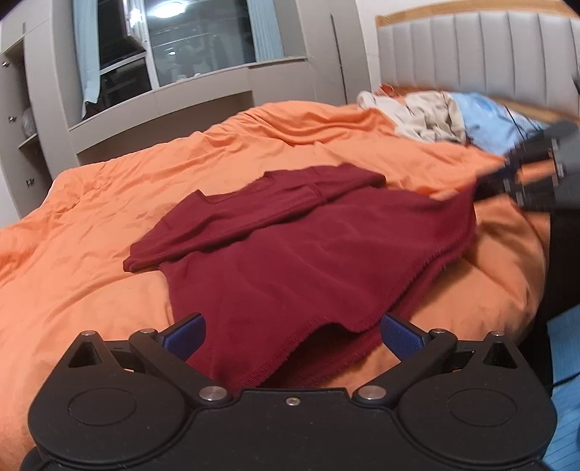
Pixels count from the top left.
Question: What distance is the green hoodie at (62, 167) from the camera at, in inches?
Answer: I don't see the green hoodie anywhere in the frame.

Question: Tell me how far it is between the surface at (151, 288) and the surface at (492, 271). Use inches.
Answer: 14.0 inches

Question: Find the bed and give the pixel.
Answer: (91, 203)

